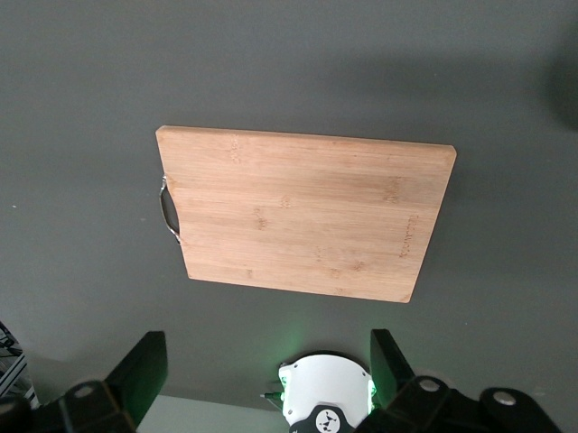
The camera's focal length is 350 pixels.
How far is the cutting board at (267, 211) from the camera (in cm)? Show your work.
Physical size ≈ 35.1 cm
Edge pixels: (160, 203), (433, 224)
Size in pixels = √((433 − 160)² + (224 − 203)²) = 274 px
Distance from the camera = focal length × physical size ÷ size in pixels = 350 × 35.1 ÷ 274 = 44.8 cm
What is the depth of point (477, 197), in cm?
40.4
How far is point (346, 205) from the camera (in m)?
0.418
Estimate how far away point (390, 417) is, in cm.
8.4
